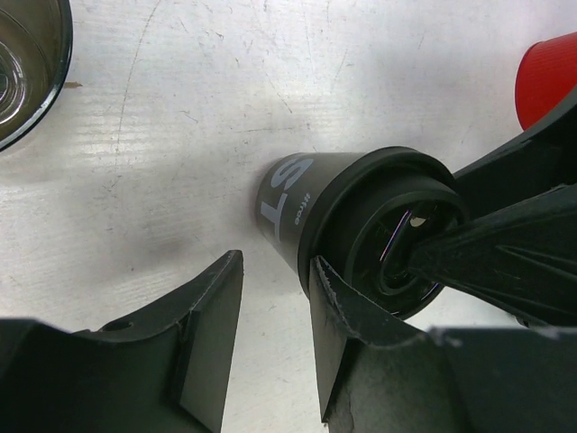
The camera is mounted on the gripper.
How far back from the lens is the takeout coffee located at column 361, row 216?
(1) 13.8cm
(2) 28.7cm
1
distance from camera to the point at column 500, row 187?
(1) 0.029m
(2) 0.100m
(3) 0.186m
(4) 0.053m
3
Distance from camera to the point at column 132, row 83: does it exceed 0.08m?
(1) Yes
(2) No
1
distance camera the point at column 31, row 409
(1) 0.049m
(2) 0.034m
2
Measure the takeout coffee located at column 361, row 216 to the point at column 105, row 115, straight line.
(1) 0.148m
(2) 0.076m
1
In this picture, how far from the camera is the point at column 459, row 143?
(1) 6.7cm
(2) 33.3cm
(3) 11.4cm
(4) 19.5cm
2
